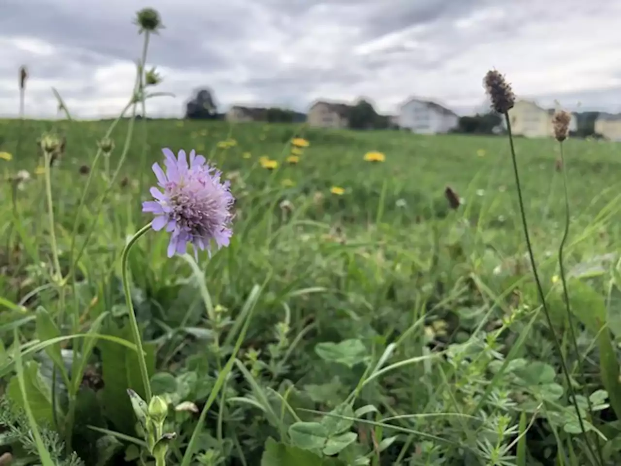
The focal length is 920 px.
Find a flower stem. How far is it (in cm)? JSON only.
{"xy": [133, 313], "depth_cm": 28.9}
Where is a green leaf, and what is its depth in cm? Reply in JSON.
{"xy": [122, 378], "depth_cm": 36.2}
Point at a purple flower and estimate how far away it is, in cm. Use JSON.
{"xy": [190, 204], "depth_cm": 28.8}
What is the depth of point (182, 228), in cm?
28.8
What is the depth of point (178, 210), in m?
0.287
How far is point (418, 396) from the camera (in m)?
0.378
